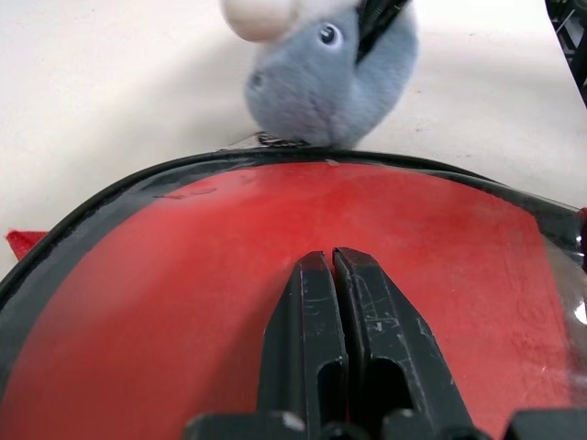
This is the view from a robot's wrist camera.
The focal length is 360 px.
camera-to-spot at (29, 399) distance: 0.089 m
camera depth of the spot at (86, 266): 0.113 m
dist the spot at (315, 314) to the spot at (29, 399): 0.078 m
